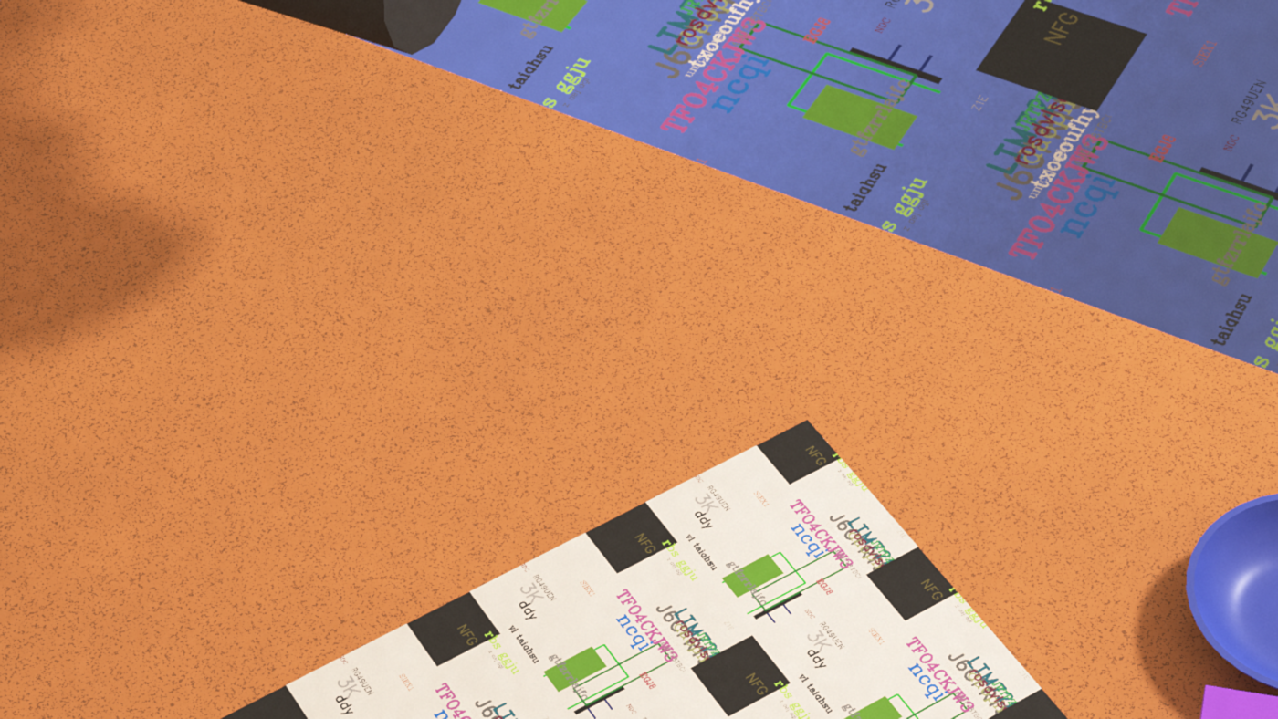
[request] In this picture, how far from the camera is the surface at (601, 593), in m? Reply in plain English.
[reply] The z-distance from the camera to the surface at (601, 593) is 1.21 m.
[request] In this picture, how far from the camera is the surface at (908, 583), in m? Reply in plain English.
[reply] The z-distance from the camera to the surface at (908, 583) is 1.21 m.
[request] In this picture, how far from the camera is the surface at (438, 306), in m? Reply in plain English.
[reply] The z-distance from the camera to the surface at (438, 306) is 1.32 m.
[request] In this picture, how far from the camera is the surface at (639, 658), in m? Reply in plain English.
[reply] The z-distance from the camera to the surface at (639, 658) is 1.19 m.
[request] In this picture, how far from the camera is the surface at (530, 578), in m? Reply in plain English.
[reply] The z-distance from the camera to the surface at (530, 578) is 1.22 m.
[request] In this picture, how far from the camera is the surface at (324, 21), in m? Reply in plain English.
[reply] The z-distance from the camera to the surface at (324, 21) is 1.24 m.
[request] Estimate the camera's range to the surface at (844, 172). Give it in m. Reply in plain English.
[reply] The camera is separated from the surface at (844, 172) by 2.41 m.
